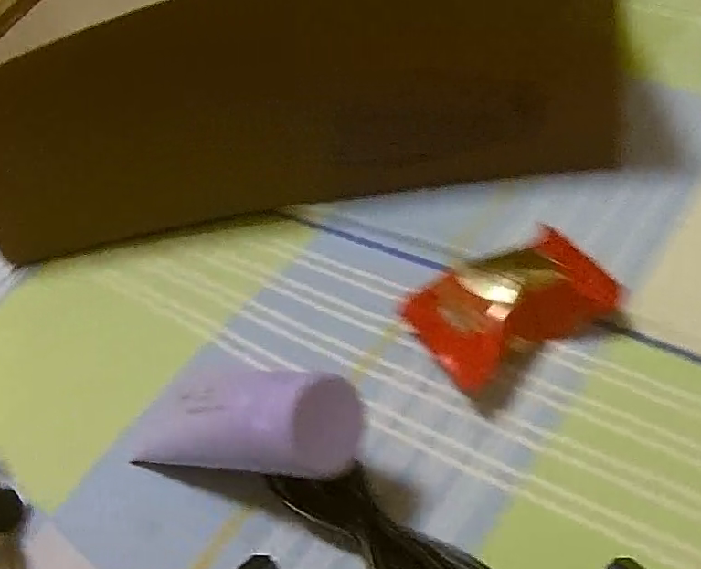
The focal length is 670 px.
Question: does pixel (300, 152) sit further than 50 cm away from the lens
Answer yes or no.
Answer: no

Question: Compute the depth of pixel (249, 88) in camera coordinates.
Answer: around 11.2 in

